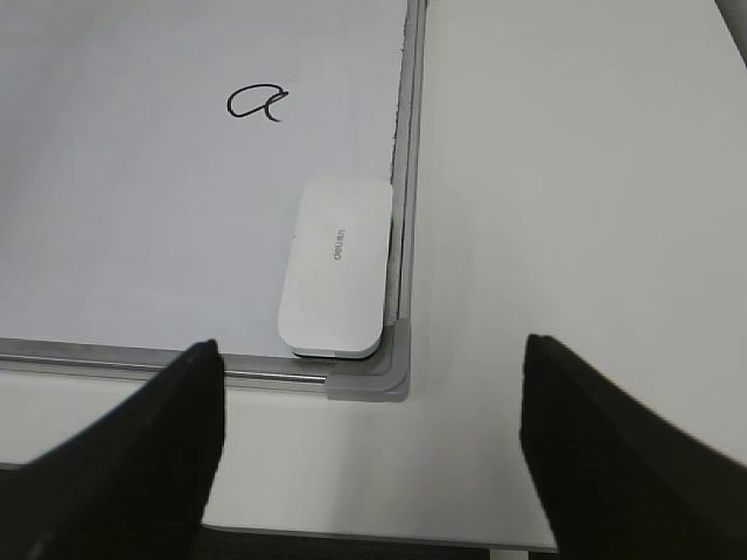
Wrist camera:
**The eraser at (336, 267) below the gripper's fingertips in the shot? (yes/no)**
no

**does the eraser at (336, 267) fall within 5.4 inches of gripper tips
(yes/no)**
no

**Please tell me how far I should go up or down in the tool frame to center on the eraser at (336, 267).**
down by 3.0 inches

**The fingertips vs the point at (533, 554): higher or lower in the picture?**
higher

